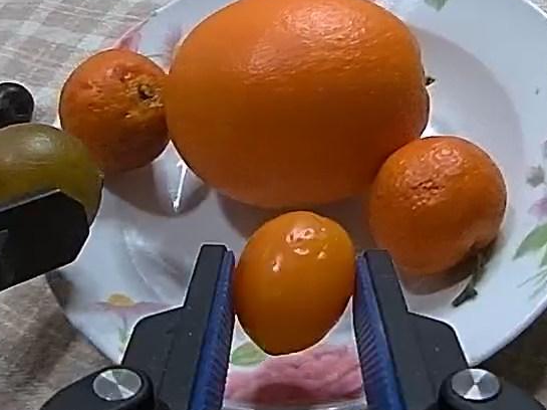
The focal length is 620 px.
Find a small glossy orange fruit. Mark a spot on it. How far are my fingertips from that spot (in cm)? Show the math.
Where the fingertips would meet: pixel (292, 283), depth ~ 12.9 cm
Small glossy orange fruit: pixel (293, 279), depth ~ 11.2 cm
Ahead = object depth - fingertip depth = 11.2 - 12.9 = -1.7 cm
Right of the fingertips ~ 0.0 cm
Down from the fingertips ~ -0.5 cm
Total distance = sqrt(ahead**2 + right**2 + down**2) = sqrt((-1.7)**2 + 0.0**2 + (-0.5)**2) = 1.8 cm
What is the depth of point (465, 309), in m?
0.141
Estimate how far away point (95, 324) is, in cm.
14.9
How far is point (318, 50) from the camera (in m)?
0.157
